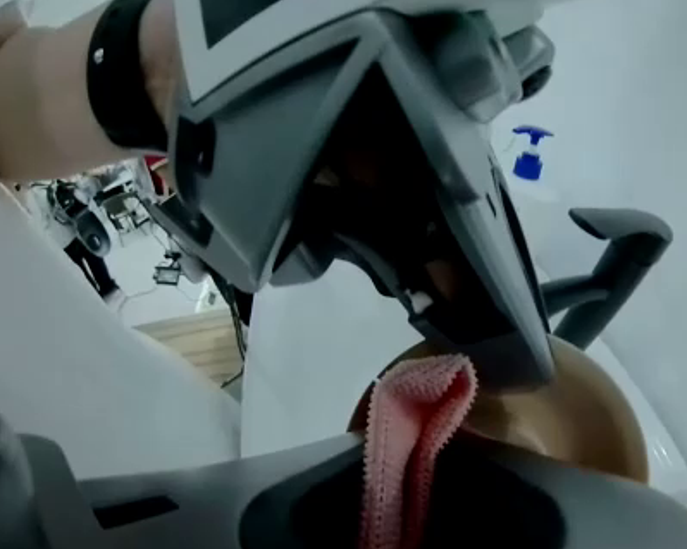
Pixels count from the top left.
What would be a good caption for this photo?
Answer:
A gripper holds a pink cloth over a brown basin beside a dark grey faucet.
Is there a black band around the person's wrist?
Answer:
Yes, there is
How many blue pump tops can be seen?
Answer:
Just one
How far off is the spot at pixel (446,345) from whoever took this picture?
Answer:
3.6 inches
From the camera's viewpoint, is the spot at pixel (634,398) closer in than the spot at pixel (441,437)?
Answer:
No
